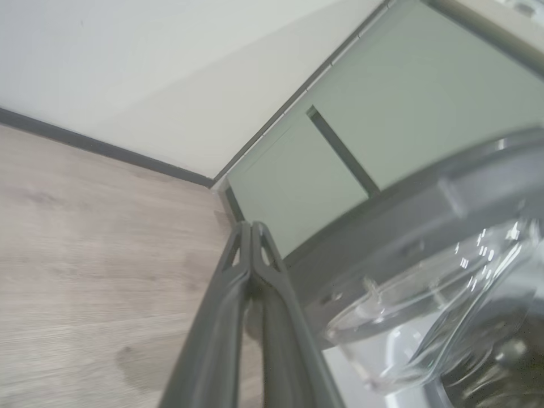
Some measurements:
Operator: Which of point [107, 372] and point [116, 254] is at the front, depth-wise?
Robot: point [107, 372]
